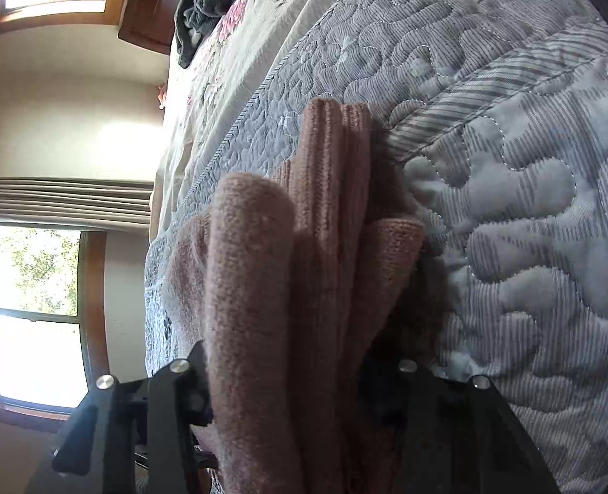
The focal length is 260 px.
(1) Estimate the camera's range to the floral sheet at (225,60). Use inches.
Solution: 16.6 inches
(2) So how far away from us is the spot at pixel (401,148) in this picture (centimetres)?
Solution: 9.4 centimetres
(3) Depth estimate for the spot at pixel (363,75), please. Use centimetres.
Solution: 11.3 centimetres
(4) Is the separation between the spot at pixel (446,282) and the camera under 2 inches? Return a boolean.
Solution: false
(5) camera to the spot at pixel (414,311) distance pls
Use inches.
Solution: 3.4 inches
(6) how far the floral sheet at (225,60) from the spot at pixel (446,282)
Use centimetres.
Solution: 56.5 centimetres
